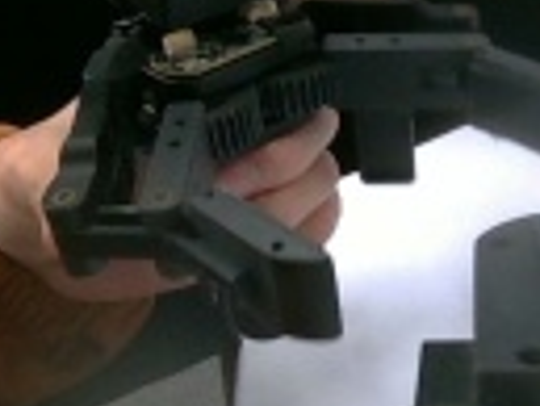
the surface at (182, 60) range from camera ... 26.0cm
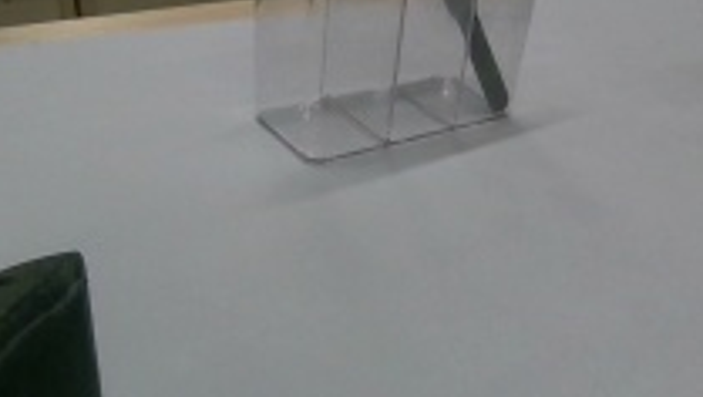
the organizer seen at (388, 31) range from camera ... 31.7cm
